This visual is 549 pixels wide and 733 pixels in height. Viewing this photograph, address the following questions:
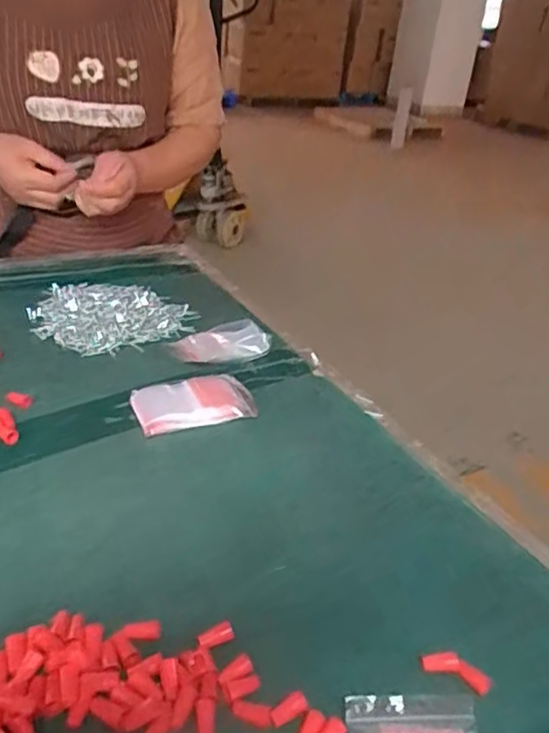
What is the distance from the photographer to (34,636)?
1.301 ft

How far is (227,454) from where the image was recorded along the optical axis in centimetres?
59.6

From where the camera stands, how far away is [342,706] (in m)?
0.38

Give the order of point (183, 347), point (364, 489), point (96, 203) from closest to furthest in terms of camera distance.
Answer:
point (364, 489) < point (183, 347) < point (96, 203)

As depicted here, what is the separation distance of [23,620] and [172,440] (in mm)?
216

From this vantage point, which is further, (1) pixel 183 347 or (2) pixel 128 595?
(1) pixel 183 347

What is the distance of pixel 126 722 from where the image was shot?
0.37m

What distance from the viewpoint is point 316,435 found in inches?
24.94

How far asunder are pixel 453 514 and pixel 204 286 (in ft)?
1.68

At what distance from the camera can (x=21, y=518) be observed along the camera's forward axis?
0.50 metres

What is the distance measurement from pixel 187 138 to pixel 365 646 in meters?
0.86

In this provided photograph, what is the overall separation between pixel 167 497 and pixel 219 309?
371 mm

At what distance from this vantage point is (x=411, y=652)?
434 mm

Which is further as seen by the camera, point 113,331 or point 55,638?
point 113,331

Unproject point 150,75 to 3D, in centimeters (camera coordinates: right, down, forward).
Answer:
(-18.6, -43.7, 97.4)

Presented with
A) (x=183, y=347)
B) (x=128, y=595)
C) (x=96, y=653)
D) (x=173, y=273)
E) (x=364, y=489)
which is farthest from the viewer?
(x=173, y=273)

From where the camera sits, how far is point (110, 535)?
499 millimetres

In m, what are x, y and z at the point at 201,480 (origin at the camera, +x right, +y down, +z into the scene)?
(-0.063, 0.097, 0.561)

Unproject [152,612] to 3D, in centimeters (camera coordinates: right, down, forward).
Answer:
(-8.2, 16.5, 44.1)

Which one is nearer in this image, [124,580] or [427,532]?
[124,580]

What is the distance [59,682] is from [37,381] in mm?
350

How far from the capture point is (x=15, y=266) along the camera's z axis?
2.955 feet

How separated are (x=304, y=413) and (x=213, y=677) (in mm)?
312
